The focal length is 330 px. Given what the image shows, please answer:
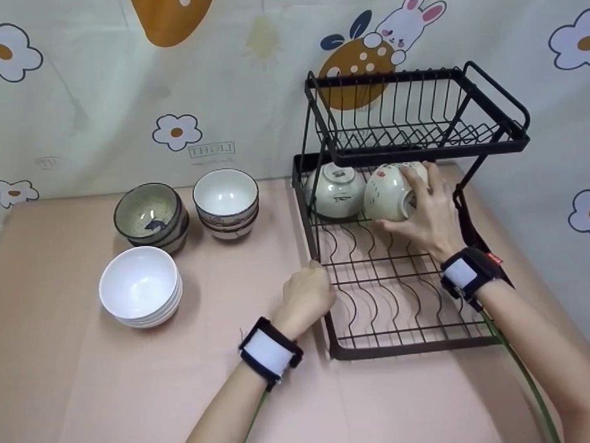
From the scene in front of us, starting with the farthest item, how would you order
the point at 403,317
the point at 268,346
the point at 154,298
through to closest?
the point at 403,317 → the point at 154,298 → the point at 268,346

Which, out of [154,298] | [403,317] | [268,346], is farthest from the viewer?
[403,317]

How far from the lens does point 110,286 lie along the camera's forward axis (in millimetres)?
460

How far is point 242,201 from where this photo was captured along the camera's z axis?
23.59 inches

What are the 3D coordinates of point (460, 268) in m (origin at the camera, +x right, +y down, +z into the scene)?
(0.224, 0.064, 0.484)

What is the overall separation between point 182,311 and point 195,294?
0.120 ft

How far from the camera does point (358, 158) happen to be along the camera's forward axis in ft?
1.445

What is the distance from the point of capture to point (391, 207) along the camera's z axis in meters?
0.557

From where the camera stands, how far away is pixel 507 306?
1.476ft

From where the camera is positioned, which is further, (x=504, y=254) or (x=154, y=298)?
(x=504, y=254)

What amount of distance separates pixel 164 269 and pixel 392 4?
50.5 cm

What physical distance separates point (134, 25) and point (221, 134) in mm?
233

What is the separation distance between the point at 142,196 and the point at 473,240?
585 mm

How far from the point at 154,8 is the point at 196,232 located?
378mm

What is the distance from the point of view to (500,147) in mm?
470

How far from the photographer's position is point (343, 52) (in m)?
0.534

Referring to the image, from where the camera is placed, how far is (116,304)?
45.5cm

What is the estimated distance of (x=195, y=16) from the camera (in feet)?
1.357

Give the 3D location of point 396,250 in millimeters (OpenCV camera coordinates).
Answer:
(181, 52, 626)

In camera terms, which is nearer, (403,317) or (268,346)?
(268,346)

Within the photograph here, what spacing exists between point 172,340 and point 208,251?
0.176 m

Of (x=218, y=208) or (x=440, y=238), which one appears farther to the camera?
(x=218, y=208)

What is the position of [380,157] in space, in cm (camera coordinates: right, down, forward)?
(10.9, -8.2, 44.4)
